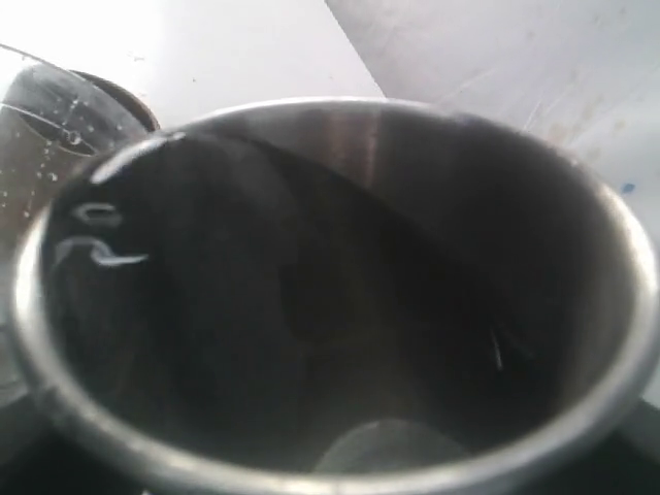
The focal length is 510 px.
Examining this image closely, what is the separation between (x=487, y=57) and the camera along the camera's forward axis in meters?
0.666

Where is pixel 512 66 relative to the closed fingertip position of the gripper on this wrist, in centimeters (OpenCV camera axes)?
(22.7, -23.2, 51.7)

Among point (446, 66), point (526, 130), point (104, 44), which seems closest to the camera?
point (104, 44)

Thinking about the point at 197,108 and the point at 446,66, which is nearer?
the point at 197,108

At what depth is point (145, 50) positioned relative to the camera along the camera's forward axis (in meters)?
0.486

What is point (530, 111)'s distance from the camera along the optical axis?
61.2 cm

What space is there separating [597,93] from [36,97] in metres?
0.540

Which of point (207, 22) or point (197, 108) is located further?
point (207, 22)

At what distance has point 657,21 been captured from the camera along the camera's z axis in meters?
0.518

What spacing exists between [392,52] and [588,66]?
1.028 feet

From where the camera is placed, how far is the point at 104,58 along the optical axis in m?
0.436

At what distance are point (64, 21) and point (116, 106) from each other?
0.845 feet

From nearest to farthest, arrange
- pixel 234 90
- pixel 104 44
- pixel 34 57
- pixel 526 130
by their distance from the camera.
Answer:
pixel 34 57
pixel 104 44
pixel 234 90
pixel 526 130

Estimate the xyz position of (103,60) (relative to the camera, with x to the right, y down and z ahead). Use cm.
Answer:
(-19.0, -13.9, 43.3)

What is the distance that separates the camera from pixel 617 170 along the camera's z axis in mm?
532

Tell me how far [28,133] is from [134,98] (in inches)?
2.33

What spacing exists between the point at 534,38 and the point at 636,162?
199 millimetres

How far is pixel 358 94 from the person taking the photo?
0.728 meters

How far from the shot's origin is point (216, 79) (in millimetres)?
519

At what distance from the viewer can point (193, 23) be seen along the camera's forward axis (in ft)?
1.937

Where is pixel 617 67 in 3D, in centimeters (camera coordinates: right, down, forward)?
(30.5, -16.7, 54.3)

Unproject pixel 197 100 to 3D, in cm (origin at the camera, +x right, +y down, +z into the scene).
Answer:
(-12.1, -11.5, 47.0)

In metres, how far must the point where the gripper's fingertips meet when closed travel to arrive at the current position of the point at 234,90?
0.451

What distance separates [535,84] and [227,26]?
0.384m

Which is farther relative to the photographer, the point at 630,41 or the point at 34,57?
the point at 630,41

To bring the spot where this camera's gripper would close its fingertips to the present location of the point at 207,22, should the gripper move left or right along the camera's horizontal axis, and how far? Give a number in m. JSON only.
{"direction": "left", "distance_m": 0.147}
